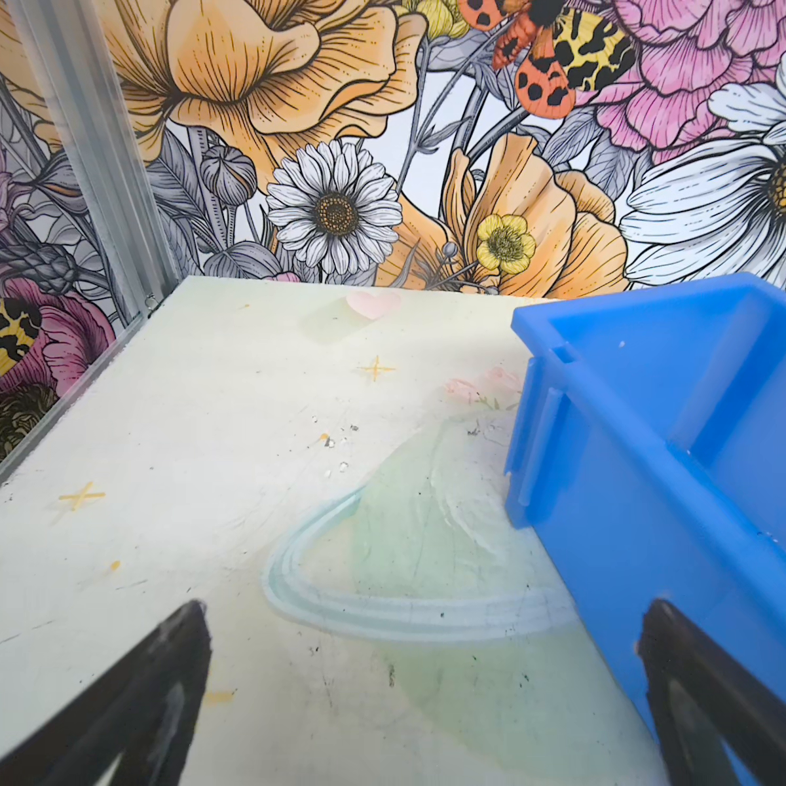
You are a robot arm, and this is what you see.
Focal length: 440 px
fingertips → the bin seen at column 768, row 476: 0.247 meters
